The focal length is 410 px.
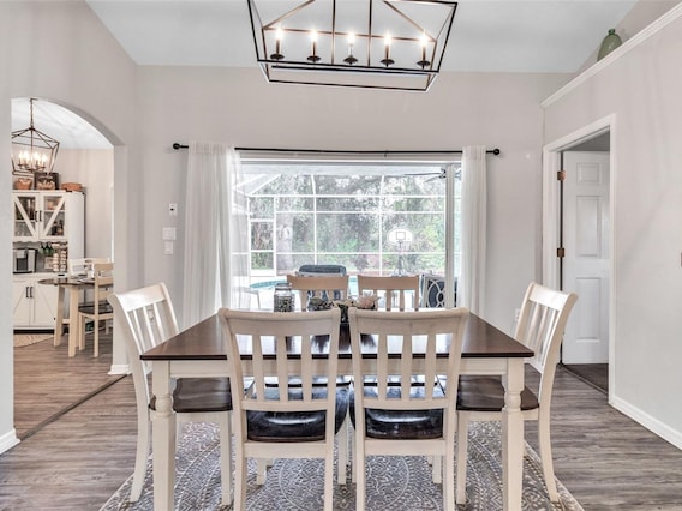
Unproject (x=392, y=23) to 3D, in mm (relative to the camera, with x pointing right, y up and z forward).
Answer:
(425, 1928, 3413)

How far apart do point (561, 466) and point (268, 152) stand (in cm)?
324

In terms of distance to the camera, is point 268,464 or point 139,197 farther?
point 139,197

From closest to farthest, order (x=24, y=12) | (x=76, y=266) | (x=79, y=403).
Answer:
(x=24, y=12)
(x=79, y=403)
(x=76, y=266)

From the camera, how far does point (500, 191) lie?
3894 mm

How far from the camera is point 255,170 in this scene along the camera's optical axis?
4.18m

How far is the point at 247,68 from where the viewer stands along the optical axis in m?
3.86

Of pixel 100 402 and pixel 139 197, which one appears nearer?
pixel 100 402

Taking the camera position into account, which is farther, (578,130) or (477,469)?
(578,130)

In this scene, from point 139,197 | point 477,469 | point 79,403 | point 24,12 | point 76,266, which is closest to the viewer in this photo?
point 477,469

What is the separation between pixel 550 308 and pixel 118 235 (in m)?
3.41

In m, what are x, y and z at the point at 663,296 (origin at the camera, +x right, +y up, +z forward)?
(1.98, -0.25, 2.46)

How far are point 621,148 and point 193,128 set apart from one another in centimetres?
352

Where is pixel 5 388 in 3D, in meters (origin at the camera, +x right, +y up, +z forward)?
(-1.86, -0.74, 2.36)

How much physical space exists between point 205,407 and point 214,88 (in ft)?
10.2

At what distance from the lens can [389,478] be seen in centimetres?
202

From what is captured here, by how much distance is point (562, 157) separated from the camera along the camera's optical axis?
12.2 feet

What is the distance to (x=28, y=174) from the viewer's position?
529 cm

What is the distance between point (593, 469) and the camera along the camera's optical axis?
6.76 ft

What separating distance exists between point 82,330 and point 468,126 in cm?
444

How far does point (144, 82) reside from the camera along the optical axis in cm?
388

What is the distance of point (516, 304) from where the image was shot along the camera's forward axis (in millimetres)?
3917

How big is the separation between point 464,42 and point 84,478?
159 inches
